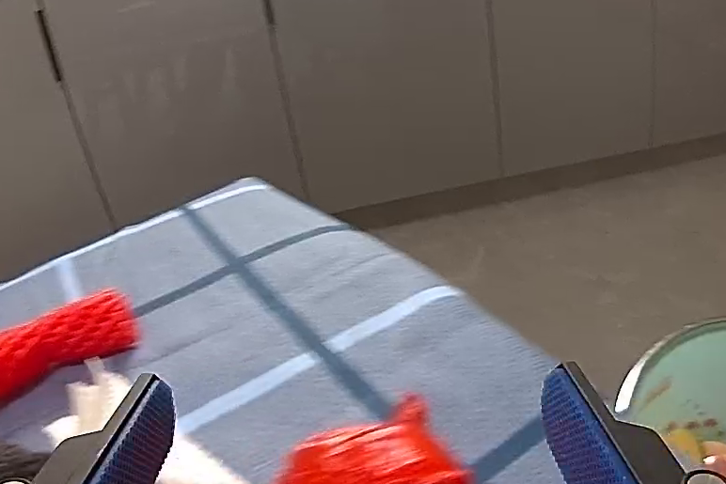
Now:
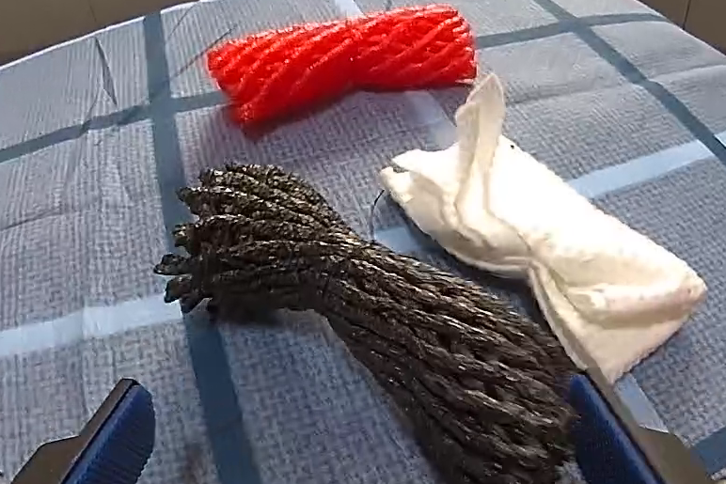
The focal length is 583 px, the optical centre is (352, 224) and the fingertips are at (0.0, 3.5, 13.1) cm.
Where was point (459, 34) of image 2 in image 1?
[116, 312]
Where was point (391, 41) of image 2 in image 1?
[68, 330]
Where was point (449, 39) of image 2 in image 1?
[108, 319]
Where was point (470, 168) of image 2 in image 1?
[80, 430]
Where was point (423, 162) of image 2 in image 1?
[62, 426]
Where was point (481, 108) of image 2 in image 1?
[77, 390]
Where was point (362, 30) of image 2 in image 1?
[48, 325]
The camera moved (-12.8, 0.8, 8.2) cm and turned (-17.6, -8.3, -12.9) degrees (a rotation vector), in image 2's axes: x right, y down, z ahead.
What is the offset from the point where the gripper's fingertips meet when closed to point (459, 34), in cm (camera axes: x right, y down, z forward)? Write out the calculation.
In image 1: (116, 312)
Lens distortion: too large to triangulate
Depth by eye: about 23.1 cm
Right of the camera: about 4.5 cm
Down from the camera: about -7.9 cm
From the fingertips = (right, down, depth) - fingertips = (4.5, -7.9, 23.1) - (0.0, 3.5, 13.1) = (4.5, -11.4, 10.0) cm
If I closed now, would that point be between the fingertips? no
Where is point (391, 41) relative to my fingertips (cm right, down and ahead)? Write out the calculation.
In image 1: (68, 330)
Lens distortion: too large to triangulate
Depth by eye: about 22.6 cm
Right of the camera: about 1.6 cm
Down from the camera: about -7.4 cm
From the fingertips = (right, down, depth) - fingertips = (1.6, -7.4, 22.6) - (0.0, 3.5, 13.1) = (1.6, -10.9, 9.5) cm
If I closed now, would that point be between the fingertips? no
